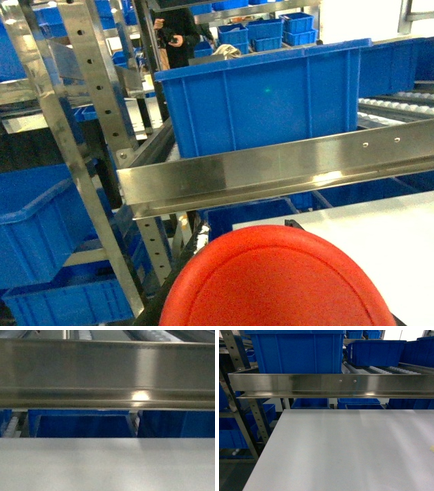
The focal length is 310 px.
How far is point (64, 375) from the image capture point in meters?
0.43

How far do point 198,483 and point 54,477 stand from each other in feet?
0.70

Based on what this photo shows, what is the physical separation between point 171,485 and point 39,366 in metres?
0.25

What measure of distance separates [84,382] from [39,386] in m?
0.06

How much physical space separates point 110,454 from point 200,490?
147 millimetres

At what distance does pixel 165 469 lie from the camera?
0.48m

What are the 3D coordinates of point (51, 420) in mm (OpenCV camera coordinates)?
(-204, 38, 1106)

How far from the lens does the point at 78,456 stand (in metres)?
0.49

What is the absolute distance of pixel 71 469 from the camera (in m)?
0.46

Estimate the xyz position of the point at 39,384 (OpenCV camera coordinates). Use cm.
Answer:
(-9.6, -3.6, 43.5)

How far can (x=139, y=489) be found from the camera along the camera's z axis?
1.439 feet

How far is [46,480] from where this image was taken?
0.44m

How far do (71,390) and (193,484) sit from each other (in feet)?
0.75

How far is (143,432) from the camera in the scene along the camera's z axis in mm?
1034

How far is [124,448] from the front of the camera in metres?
0.52

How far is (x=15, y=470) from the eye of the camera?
0.45 meters

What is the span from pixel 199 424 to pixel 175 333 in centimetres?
25.7

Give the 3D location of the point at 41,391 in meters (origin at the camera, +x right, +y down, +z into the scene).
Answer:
(-0.094, -0.027, 0.440)
